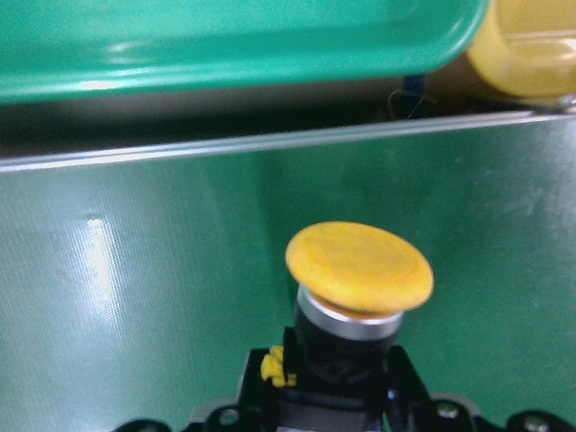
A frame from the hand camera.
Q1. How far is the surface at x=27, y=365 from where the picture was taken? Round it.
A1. around 0.18 m

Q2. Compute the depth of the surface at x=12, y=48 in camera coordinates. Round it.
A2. around 0.20 m

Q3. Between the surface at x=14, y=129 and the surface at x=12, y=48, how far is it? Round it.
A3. around 0.04 m

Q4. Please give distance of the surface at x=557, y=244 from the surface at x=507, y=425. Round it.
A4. around 0.09 m

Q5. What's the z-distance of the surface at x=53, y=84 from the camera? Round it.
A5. around 0.18 m

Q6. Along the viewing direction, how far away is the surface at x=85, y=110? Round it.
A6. around 0.21 m

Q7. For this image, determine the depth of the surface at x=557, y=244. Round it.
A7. around 0.17 m

